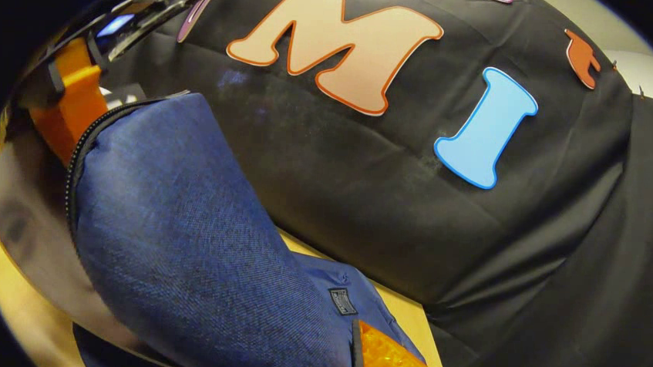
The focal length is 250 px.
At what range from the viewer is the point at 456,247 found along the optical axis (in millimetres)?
514

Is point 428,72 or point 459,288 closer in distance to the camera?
point 428,72

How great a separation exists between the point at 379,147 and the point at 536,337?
2.712 ft

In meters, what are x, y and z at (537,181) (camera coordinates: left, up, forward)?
(-0.528, 0.031, 0.458)

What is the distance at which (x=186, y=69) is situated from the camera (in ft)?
1.642

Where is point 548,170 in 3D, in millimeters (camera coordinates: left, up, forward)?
(-568, 67, 450)

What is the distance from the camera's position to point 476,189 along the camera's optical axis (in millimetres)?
484

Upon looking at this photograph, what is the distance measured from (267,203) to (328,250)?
0.189m

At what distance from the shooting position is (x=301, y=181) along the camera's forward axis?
53.3 cm

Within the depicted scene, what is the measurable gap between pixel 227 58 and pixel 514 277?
999mm

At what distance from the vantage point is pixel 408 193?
505 millimetres

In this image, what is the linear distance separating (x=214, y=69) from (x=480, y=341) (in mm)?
1224

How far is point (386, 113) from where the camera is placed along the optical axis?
0.481 m

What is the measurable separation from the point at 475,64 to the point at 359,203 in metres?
0.467

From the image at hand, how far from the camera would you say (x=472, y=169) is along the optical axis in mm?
477

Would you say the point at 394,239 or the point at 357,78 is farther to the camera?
the point at 394,239

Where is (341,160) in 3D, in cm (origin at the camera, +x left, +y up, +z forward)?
(-3.0, 5.4, 51.2)

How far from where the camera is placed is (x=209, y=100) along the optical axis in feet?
1.713

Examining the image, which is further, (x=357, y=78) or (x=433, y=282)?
(x=433, y=282)

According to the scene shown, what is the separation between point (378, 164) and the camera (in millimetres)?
503

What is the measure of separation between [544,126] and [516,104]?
4.30 inches
